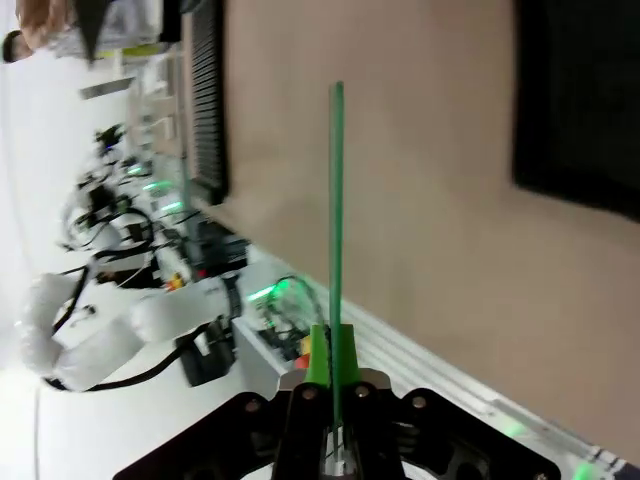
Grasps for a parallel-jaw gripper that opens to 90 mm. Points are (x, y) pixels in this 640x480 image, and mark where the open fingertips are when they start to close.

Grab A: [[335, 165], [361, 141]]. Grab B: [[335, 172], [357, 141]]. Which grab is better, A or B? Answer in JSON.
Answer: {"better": "A", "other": "misses"}

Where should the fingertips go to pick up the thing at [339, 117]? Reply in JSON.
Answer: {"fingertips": [[344, 178], [363, 154]]}

